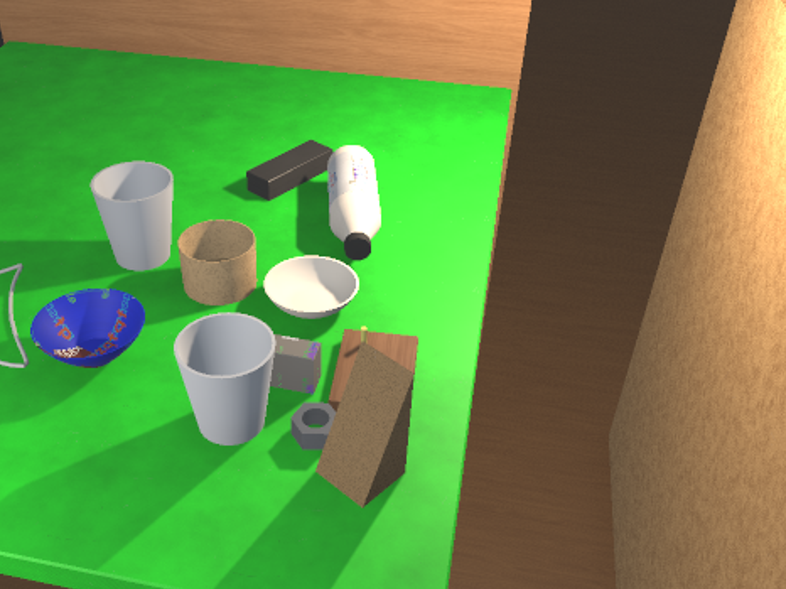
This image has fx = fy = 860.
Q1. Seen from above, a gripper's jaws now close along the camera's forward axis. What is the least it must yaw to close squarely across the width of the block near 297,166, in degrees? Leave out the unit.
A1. 51

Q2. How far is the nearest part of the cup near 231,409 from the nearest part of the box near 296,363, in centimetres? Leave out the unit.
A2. 1.6

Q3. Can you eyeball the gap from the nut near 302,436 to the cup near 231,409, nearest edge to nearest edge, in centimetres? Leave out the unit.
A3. 2.4

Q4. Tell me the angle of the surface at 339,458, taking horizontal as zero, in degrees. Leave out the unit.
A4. 65

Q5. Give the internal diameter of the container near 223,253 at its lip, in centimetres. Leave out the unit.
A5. 8.0

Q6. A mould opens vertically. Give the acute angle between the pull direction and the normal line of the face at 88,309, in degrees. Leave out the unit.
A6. 52

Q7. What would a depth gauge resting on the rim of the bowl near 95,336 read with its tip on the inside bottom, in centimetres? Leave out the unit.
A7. 3.9

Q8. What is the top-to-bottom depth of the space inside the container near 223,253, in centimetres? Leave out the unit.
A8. 5.1

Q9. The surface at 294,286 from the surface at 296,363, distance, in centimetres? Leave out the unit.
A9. 16.3

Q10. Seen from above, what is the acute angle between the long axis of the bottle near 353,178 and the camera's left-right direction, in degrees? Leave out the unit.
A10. 85

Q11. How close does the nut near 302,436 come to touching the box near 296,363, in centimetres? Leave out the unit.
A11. 3.1

